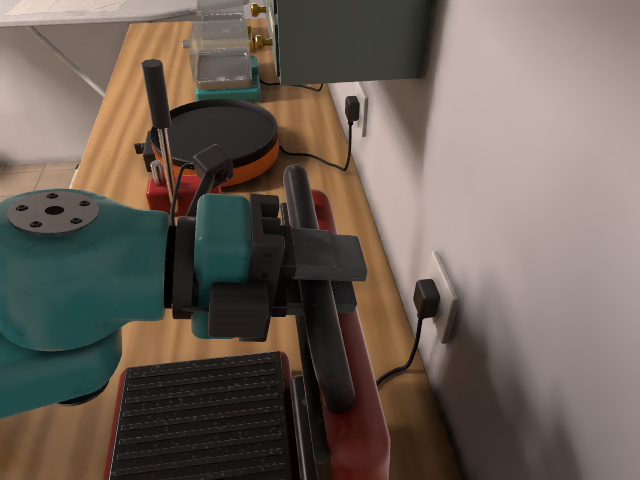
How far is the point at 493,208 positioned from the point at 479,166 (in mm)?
49

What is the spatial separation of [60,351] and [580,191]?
36.3 centimetres

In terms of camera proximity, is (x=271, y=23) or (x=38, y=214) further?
(x=271, y=23)

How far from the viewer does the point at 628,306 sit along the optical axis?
32.1 cm

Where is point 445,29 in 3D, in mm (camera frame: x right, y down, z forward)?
(138, -231, 573)

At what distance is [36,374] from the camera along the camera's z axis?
330mm

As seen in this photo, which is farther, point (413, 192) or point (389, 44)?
point (413, 192)

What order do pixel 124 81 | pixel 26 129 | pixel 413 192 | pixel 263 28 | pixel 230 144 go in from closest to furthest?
pixel 413 192 → pixel 230 144 → pixel 124 81 → pixel 263 28 → pixel 26 129

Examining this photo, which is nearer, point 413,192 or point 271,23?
point 271,23

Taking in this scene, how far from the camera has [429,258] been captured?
69.9 centimetres

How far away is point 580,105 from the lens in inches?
13.80

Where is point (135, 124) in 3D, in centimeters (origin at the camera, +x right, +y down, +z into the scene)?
(-44.8, -28.0, 126.7)

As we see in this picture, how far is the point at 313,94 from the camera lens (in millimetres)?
1392

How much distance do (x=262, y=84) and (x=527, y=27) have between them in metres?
1.11

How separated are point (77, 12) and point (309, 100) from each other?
1120 mm

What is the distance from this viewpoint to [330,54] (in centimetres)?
62.8

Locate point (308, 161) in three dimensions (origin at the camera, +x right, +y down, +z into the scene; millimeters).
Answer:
(-25, -173, 1152)

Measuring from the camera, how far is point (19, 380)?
0.33 m

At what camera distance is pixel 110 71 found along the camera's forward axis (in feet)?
8.13

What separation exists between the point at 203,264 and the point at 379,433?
0.519 ft

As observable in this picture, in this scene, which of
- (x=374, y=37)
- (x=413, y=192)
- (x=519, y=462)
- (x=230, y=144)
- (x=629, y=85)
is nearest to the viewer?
(x=629, y=85)

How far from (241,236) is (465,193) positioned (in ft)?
1.04

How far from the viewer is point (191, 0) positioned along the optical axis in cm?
202.0
